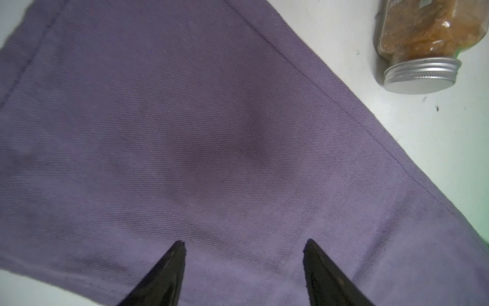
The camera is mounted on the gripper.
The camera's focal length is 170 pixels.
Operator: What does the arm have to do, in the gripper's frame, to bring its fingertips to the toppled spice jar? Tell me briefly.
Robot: Estimate: 5.0 in to the right, 4.1 in up and 3.1 in forward.
